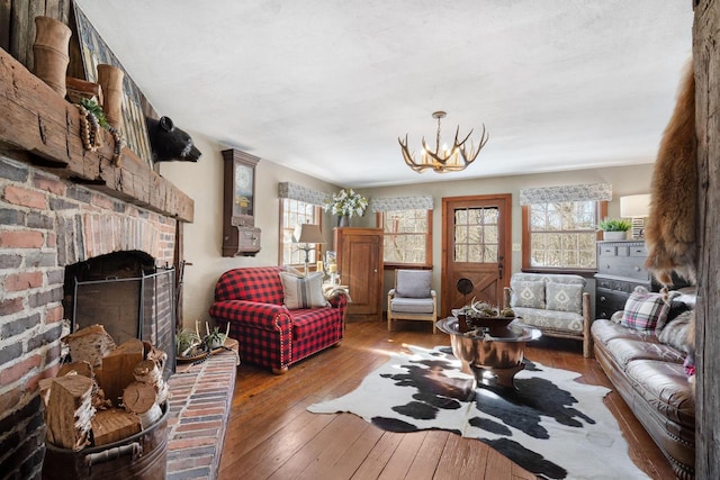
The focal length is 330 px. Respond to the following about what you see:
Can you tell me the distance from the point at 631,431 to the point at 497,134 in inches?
101

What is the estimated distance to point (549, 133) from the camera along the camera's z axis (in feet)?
10.7

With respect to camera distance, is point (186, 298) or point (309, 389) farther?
point (186, 298)

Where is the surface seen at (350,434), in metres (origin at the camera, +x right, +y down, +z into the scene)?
(-0.06, 1.23, 2.10)

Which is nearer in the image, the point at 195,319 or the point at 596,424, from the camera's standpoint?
the point at 596,424

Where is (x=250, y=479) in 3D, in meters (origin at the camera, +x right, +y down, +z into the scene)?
(-0.56, 1.22, 1.69)

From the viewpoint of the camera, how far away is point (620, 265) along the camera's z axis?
3.74m

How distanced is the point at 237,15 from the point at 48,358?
164 cm

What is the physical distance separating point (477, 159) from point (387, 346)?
8.39ft

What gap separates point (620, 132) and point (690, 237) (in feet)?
10.1

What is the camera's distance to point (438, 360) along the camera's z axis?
3.49m

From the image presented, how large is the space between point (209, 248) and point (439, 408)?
277 centimetres

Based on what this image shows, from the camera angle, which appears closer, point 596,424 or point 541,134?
point 596,424

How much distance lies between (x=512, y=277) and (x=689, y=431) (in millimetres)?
3022

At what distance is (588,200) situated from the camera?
15.0 ft

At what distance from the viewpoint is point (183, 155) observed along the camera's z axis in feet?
8.04

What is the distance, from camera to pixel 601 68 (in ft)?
6.84

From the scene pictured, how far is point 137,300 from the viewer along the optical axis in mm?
1844

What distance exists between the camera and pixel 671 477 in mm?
1725

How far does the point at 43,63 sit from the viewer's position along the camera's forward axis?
1.00m

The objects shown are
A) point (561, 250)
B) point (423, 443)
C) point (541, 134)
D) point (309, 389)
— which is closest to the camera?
point (423, 443)

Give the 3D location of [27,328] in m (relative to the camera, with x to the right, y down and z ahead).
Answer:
(-0.94, 0.25, 0.94)

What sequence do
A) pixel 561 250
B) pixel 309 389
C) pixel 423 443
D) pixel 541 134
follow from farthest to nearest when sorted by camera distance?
pixel 561 250 > pixel 541 134 > pixel 309 389 > pixel 423 443
